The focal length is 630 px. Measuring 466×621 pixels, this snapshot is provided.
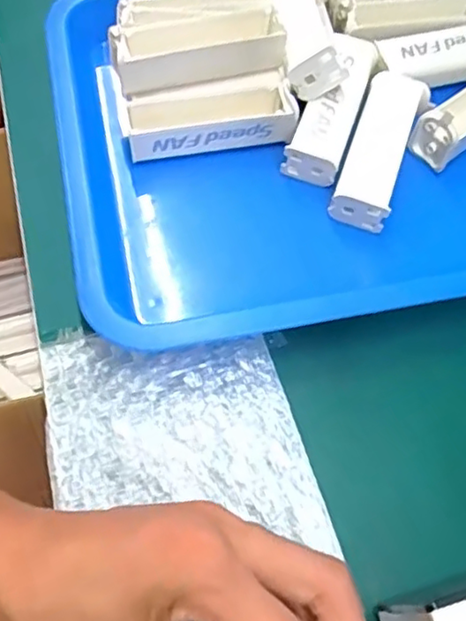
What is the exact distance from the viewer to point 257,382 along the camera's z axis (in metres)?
0.332

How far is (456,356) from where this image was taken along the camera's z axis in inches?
14.01

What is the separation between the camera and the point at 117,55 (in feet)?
1.119

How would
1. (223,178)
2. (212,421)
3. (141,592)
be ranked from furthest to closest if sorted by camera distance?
(223,178) → (212,421) → (141,592)

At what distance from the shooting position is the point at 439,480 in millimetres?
349

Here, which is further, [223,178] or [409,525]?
[223,178]

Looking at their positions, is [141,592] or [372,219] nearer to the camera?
[141,592]

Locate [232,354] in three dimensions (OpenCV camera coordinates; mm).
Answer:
(0, 23, 338)

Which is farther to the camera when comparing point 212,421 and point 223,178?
point 223,178

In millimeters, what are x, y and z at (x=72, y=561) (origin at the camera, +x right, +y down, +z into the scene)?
(-57, 89, 228)

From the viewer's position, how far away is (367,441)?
1.147 feet

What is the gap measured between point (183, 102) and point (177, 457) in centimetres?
20.7

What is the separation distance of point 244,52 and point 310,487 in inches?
9.77

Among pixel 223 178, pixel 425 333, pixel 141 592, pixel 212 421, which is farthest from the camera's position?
pixel 223 178

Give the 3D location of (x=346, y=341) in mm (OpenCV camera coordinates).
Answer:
(62, 17, 348)

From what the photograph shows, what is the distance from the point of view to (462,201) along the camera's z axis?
0.402 meters

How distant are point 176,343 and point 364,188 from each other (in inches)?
5.73

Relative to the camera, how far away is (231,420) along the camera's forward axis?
0.323 m

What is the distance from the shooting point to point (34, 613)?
0.724 ft

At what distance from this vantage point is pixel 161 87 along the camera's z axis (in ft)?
1.221

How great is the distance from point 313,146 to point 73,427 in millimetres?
206

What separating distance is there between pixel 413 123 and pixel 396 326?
131 millimetres

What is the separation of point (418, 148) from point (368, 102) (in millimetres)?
44
